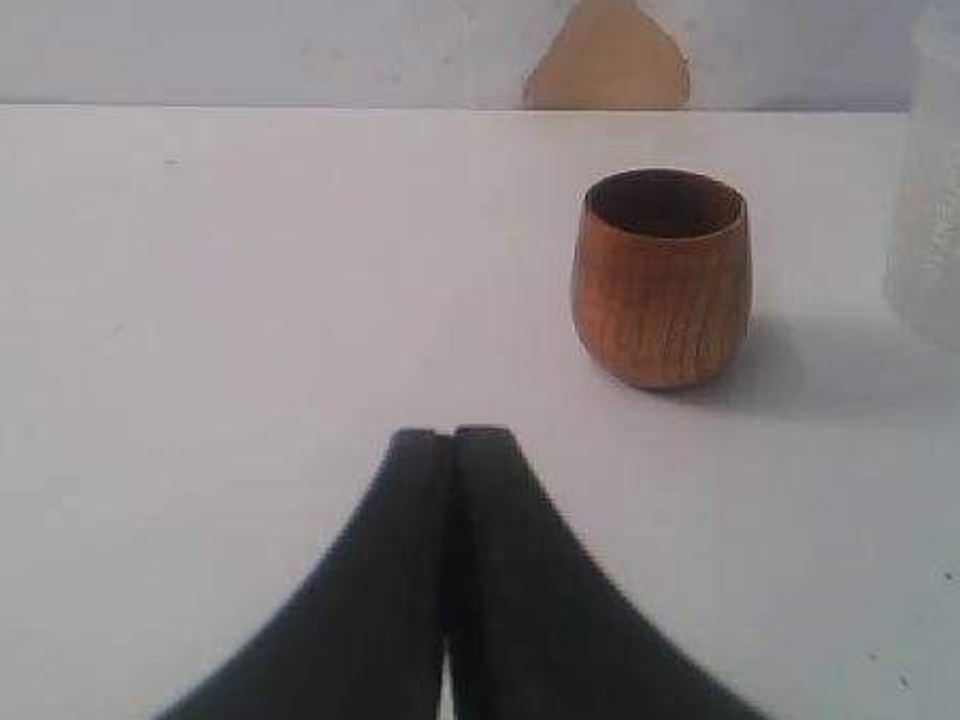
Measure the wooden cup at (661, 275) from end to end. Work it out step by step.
Actual span ≈ 9.8 cm
Endpoints: (661, 169), (661, 390)
Apparent span = 390 − 169 = 221 px
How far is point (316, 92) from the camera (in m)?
0.750
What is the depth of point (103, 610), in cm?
35.5
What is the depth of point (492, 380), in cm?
46.3
